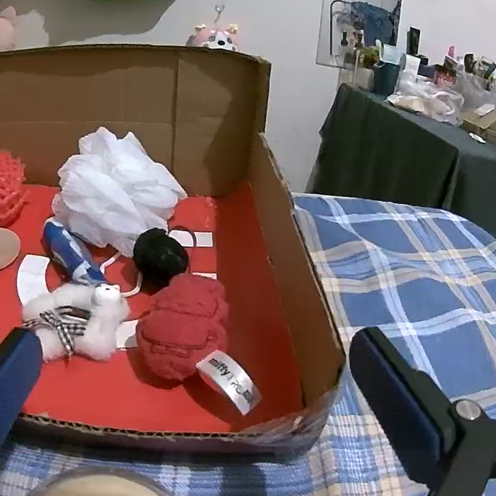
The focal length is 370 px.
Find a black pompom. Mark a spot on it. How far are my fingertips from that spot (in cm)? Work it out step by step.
Where the fingertips would meet: pixel (197, 326), depth ≈ 12.9 cm
Black pompom: pixel (161, 258), depth ≈ 22.6 cm
Forward = object depth − fingertip depth = 22.6 − 12.9 = 9.7 cm
Right of the fingertips ≈ -2.1 cm
Down from the fingertips ≈ -1.5 cm
Distance = √(forward² + right² + down²) = √(9.7² + (-2.1)² + (-1.5)²) = 10.0 cm
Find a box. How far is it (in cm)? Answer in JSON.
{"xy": [194, 107], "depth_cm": 31.6}
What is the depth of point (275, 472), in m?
0.135
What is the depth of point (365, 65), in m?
1.027
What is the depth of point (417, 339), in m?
0.204
